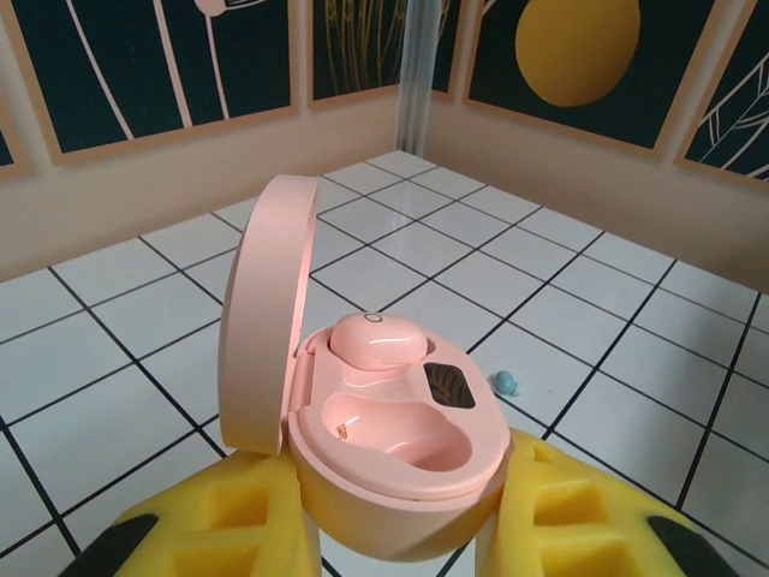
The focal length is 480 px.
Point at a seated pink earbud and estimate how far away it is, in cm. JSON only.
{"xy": [374, 340], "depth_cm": 9.7}
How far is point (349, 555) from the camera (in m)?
0.298
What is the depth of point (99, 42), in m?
0.471
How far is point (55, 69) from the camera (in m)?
0.454
